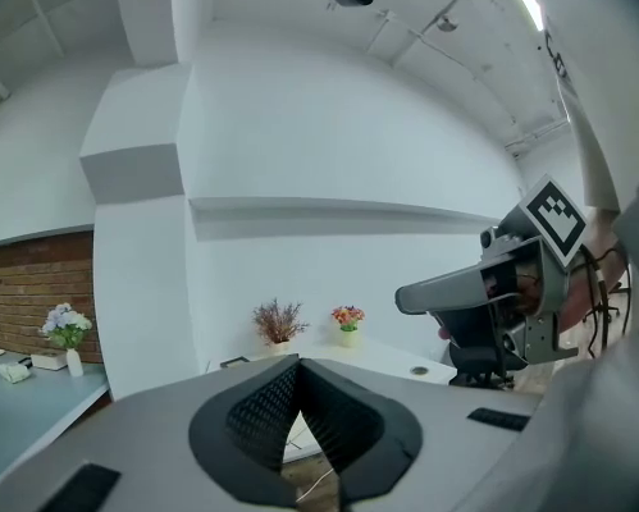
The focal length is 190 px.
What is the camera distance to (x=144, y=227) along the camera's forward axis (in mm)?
536

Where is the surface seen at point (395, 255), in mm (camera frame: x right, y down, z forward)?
(490, -5, 1224)

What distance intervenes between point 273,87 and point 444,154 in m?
1.49

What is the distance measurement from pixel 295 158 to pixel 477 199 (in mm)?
1863

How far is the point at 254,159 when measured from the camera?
2.487ft

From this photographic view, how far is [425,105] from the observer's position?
4.938 feet

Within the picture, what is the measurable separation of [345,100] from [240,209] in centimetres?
96.1

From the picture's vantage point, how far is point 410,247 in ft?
4.25

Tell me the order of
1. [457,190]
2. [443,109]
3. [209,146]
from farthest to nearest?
[443,109]
[457,190]
[209,146]

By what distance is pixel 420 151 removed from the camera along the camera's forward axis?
4.233 feet

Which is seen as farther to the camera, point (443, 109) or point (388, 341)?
point (443, 109)

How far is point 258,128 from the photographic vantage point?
0.78m

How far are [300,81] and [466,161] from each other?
1800 mm

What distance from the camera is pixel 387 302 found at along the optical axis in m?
1.15

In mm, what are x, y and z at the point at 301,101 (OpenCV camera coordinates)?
(-84, -852, 903)

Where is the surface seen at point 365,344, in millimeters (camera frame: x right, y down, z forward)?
(221, 418, 858)

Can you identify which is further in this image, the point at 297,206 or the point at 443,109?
the point at 443,109

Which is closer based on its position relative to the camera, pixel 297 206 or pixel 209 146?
pixel 209 146

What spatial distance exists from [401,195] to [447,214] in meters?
0.65

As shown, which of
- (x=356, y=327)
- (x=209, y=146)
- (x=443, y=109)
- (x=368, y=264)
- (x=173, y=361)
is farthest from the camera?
(x=443, y=109)

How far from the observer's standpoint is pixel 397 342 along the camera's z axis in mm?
1161

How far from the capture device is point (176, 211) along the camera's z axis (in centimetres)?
58.9

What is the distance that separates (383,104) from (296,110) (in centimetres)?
77.1
